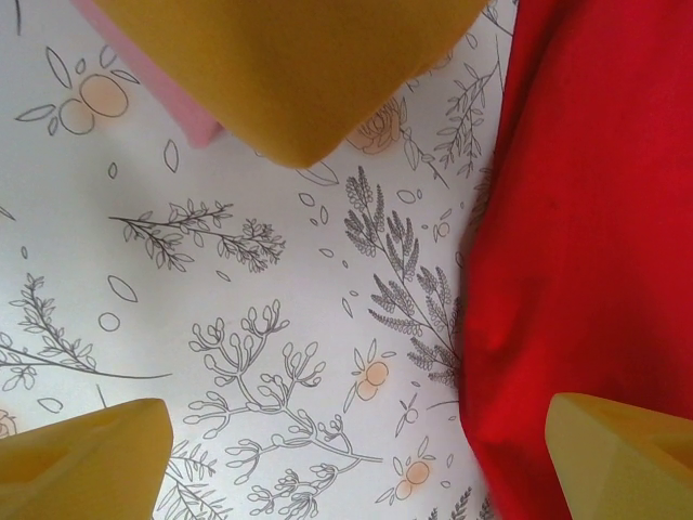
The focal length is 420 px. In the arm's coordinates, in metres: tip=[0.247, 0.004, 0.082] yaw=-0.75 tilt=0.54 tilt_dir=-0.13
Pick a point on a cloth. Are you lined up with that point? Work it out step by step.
Cloth: at (552, 322)
Going straight down, the gripper lands at: (273, 330)
Offset right in the picture ≈ 0.142 m
Offset up in the picture ≈ -0.016 m
Picture right, in the arm's axes = (cos(yaw), sin(yaw)) = (cos(-0.75), sin(-0.75)) = (0.732, -0.682)
Picture up, in the arm's axes = (-sin(yaw), cos(yaw)) = (0.682, 0.732)
Move = offset right × picture right + offset up × picture up = 0.142 × (0.732, -0.682) + (-0.016) × (0.682, 0.732) = (0.093, -0.109) m
New position = tip + move = (0.247, 0.004) + (0.093, -0.109) = (0.340, -0.105) m
Distance to move = √(0.093² + (-0.109)²) = 0.143 m
Lined up (within 0.02 m)? 0.143 ≥ 0.02, so no
